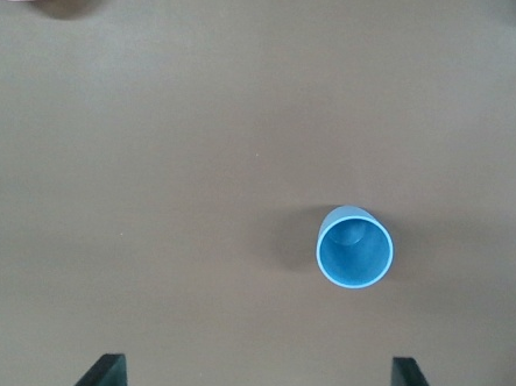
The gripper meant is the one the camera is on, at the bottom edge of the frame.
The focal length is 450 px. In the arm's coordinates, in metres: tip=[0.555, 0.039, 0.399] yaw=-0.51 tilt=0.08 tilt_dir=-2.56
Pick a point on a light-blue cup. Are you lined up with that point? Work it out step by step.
Light-blue cup: pixel (355, 245)
Going straight down, the gripper lands at: (292, 192)
Error right in the picture ≈ 0.078 m
Error up in the picture ≈ -0.065 m
Picture right, in the arm's axes = (cos(yaw), sin(yaw)) = (cos(-0.51), sin(-0.51)) = (0.873, -0.488)
Picture up, in the arm's axes = (-sin(yaw), cos(yaw)) = (0.488, 0.873)
Move = error right · picture right + error up · picture up = 0.078 · (0.873, -0.488) + (-0.065) · (0.488, 0.873) = (0.036, -0.095) m
Goal = tip + move = (0.555, 0.039) + (0.036, -0.095) = (0.591, -0.056) m
Length of the move = √(0.036² + (-0.095)²) = 0.102 m
Lined up (within 0.02 m)? 0.102 ≥ 0.02, so no
